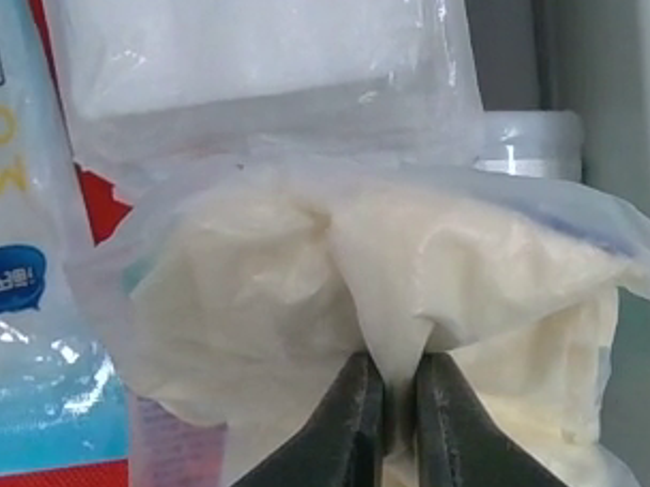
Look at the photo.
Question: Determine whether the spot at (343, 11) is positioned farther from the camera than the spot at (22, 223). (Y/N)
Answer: N

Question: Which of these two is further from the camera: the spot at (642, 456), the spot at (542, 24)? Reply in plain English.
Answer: It's the spot at (542, 24).

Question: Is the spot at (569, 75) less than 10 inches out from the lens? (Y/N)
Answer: Y

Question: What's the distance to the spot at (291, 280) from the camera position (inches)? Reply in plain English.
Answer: Roughly 5.5 inches.

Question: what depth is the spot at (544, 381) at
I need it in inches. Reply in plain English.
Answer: Maybe 5.9 inches.

